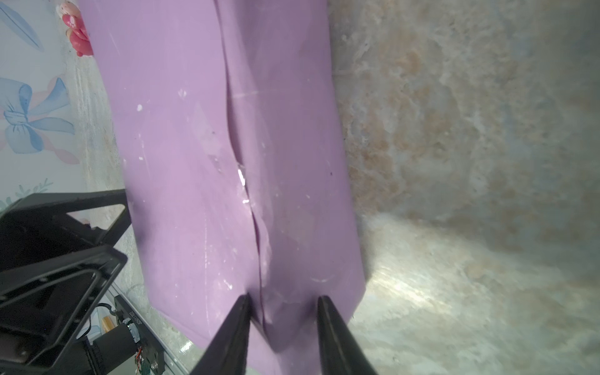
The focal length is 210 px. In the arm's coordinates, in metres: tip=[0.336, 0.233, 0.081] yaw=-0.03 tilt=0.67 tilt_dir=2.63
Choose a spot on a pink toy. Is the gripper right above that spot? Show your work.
Pink toy: pixel (76, 35)
Where the gripper would land: (282, 307)
Gap right in the image ≈ -0.365 m
Gap up in the image ≈ 0.209 m
Image right, in the arm's axes = (cos(yaw), sin(yaw)) = (cos(-0.03), sin(-0.03)) = (1.000, -0.030)
Image up, in the arm's axes = (-sin(yaw), cos(yaw)) = (0.030, 1.000)
Move = gap right × image right + gap up × image up = -0.365 × (1.000, -0.030) + 0.209 × (0.030, 1.000) = (-0.359, 0.220) m
New position = tip + move = (0.336, 0.233) + (-0.359, 0.220) = (-0.023, 0.453) m
Length of the move = √((-0.359)² + 0.220²) = 0.421 m
Lined up (within 0.02 m)? 0.421 ≥ 0.02, so no
